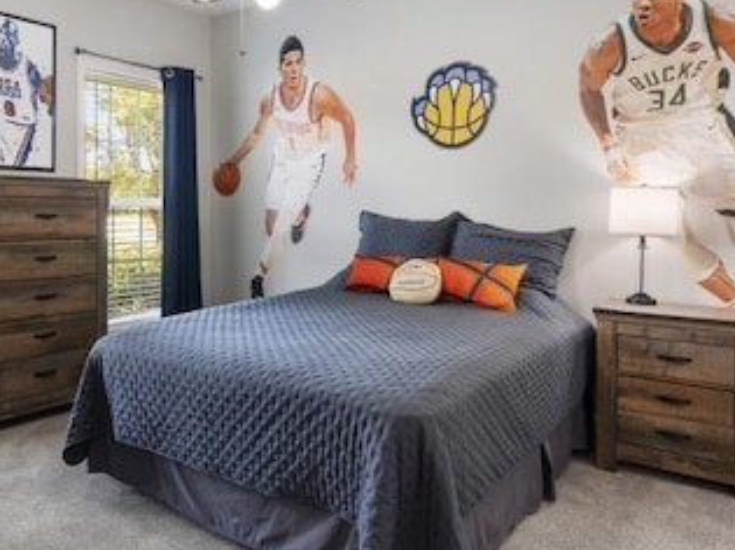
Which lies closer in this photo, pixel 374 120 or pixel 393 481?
pixel 393 481

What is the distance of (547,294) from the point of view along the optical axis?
350 centimetres

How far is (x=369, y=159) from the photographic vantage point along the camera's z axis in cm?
426

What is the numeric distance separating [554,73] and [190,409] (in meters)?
2.58

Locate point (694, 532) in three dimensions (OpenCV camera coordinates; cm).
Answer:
(111, 88, 267)

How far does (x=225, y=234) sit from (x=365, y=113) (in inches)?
57.8

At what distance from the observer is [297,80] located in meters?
4.48

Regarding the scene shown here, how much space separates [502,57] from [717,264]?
147 cm

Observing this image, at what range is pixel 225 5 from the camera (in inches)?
178

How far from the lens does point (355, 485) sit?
1967mm

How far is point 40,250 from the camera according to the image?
10.8 feet

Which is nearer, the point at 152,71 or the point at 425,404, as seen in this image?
the point at 425,404

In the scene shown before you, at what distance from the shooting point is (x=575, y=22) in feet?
11.6

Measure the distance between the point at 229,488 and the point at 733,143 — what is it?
265 cm

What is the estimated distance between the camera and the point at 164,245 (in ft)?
14.8

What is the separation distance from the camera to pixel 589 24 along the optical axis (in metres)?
3.52

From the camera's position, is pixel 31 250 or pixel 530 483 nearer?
pixel 530 483

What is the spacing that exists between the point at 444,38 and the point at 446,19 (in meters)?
0.11

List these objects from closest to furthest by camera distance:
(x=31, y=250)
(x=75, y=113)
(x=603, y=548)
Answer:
(x=603, y=548) → (x=31, y=250) → (x=75, y=113)

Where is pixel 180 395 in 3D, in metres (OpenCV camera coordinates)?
(-0.66, 0.41, 2.30)

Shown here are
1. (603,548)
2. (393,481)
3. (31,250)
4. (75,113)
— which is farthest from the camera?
(75,113)

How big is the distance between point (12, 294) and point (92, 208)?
2.17ft

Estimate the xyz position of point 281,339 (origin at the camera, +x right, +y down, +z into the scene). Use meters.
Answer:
(-0.34, 0.23, 2.52)
